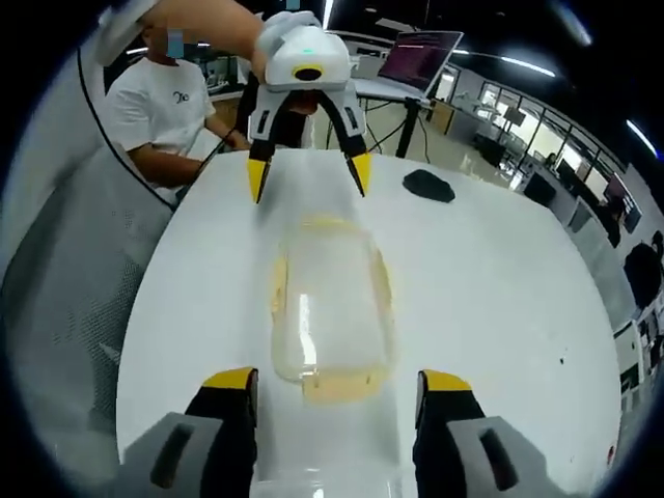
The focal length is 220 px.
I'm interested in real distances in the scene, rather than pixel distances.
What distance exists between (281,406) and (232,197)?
0.29 meters

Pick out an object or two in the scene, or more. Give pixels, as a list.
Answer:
- laptop [417,57]
- white shirt [158,104]

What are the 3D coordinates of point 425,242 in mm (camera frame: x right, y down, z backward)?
(129, -30, -283)

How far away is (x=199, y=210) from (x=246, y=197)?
0.07 metres

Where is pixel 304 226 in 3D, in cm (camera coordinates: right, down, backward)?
(-3.6, -4.7, -27.3)

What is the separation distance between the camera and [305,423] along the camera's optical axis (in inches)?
5.49

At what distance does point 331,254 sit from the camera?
0.25 meters

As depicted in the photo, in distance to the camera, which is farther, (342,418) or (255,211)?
(255,211)

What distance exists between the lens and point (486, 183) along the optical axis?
1.596 ft

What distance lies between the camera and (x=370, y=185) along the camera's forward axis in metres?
0.36

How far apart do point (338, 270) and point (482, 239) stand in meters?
0.27

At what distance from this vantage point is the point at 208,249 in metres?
0.23

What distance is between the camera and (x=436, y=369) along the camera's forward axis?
6.95 inches

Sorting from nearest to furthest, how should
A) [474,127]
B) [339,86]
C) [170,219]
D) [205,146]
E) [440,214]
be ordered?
1. [339,86]
2. [170,219]
3. [440,214]
4. [205,146]
5. [474,127]

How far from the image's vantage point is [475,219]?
0.35m

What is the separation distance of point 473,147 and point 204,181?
4886mm

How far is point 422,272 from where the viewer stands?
0.25 meters

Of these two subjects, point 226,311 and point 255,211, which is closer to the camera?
point 226,311
